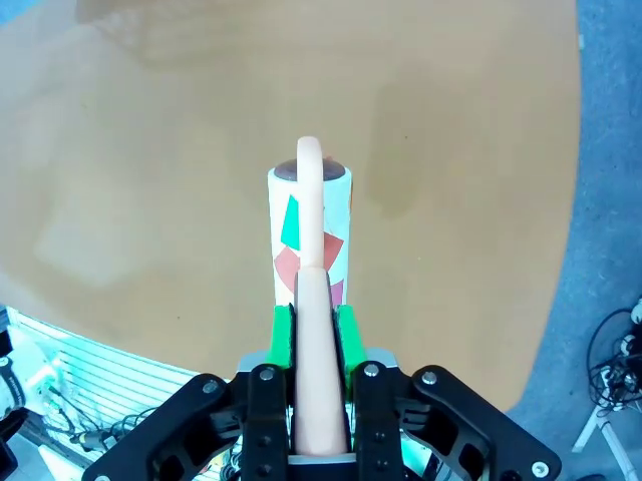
Input: At what distance from the camera does the roller at pixel x=309, y=225 appear? No need to be exact.
Output: 18 cm
Input: So how far away from us is the table at pixel x=151, y=150 in this picture? No need to be exact.
Output: 42 cm
Input: Please estimate how far the roller at pixel x=309, y=225 lies from the table at pixel x=151, y=150. No need to be exact.
Output: 34 cm
Input: Give the depth of pixel x=35, y=407 relative to the camera. No need to be exact.
Output: 63 cm
Input: Camera distance of pixel x=396, y=284? No need to be exact.
Output: 40 cm
Input: depth check: pixel x=114, y=155 vs pixel x=440, y=64, which is farther
Output: pixel x=114, y=155
